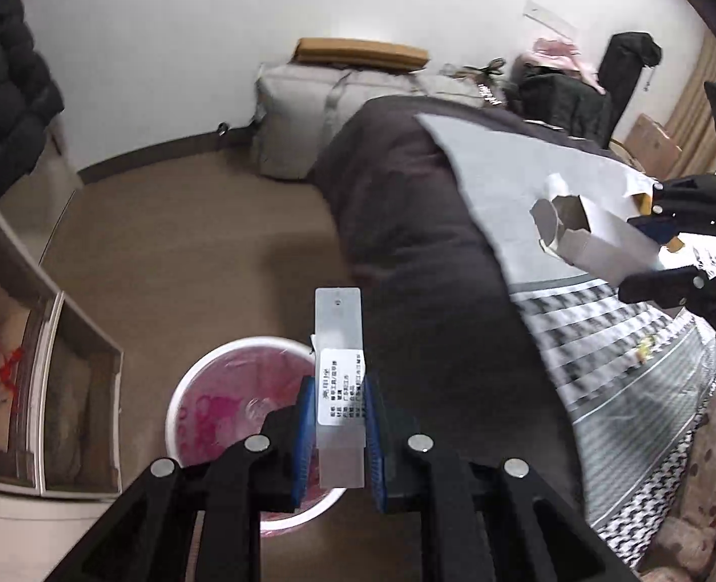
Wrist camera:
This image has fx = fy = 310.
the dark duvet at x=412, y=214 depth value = 0.319 m
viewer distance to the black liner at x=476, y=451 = no black liner in this image
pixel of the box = x=594, y=240
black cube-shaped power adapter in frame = no
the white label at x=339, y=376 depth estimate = 0.115 m
